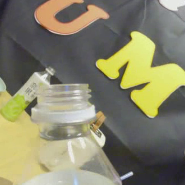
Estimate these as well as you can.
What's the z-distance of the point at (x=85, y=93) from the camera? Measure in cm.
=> 9.9
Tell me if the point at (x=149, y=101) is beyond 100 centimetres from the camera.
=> no
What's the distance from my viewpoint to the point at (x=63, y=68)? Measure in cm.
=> 76.0
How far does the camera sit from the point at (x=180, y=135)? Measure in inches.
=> 27.4
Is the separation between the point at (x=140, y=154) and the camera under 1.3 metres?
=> yes
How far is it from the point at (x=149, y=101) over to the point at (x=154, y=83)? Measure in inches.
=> 3.6
